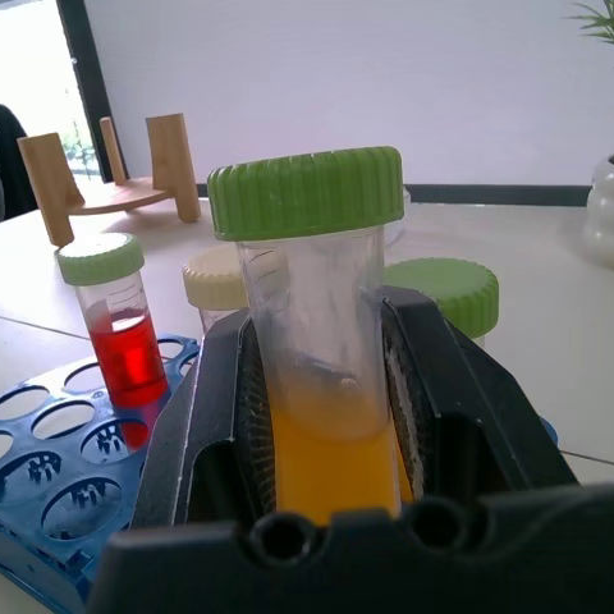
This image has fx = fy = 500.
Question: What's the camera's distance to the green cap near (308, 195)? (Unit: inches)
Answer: I'd say 3.0 in.

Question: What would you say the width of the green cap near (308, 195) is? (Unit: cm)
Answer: Around 1.2 cm, I'd say.

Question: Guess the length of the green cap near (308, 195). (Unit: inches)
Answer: It's 1.2 in long.

